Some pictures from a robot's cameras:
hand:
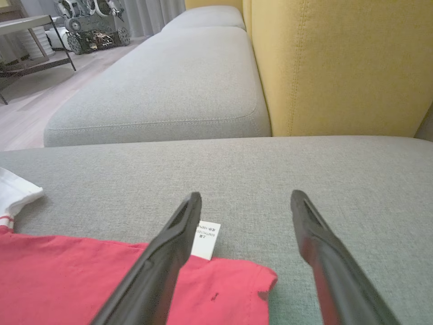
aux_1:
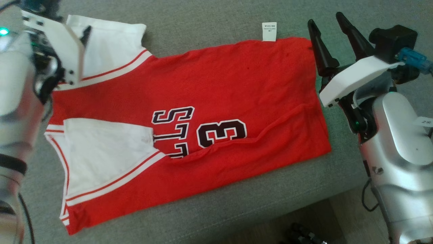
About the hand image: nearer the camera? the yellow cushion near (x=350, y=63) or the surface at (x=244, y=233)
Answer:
The surface at (x=244, y=233).
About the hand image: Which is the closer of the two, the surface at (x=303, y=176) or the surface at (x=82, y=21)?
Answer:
The surface at (x=303, y=176).
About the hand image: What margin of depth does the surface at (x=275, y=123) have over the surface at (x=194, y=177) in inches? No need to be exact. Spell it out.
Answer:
Nine inches.
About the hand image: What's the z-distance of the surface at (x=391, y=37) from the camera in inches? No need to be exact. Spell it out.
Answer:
Thirteen inches.
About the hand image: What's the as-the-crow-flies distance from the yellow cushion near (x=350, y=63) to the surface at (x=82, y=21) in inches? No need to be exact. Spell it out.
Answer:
One hundred thirty inches.
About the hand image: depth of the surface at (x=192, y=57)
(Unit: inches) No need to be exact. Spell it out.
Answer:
Thirty-one inches.
